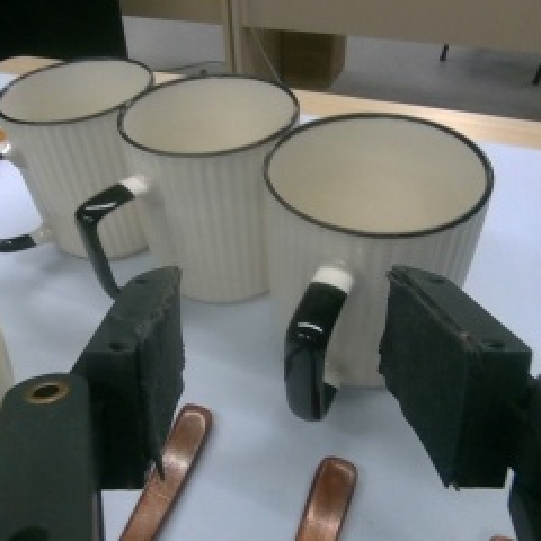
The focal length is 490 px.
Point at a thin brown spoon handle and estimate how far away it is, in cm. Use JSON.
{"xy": [334, 476], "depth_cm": 19.1}
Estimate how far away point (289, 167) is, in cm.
21.3
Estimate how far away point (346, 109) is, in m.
0.480
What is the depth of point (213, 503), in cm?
19.3
